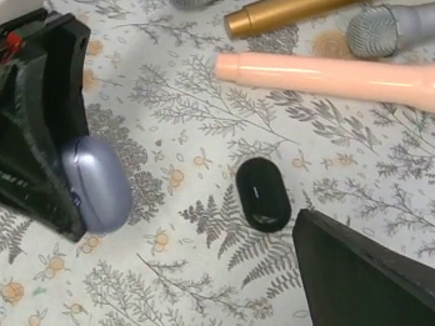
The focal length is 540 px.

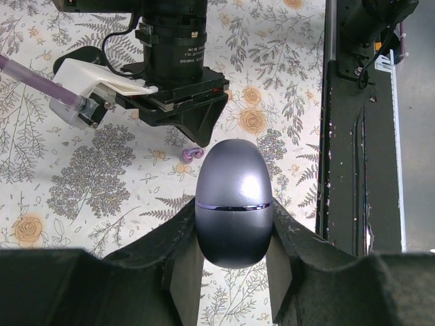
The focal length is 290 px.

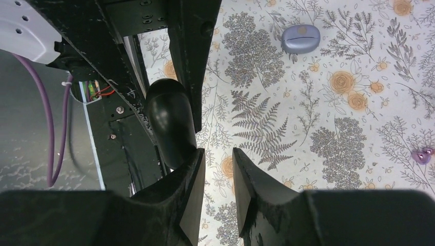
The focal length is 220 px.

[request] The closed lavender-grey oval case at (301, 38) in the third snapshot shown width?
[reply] 2.5 inches or so.
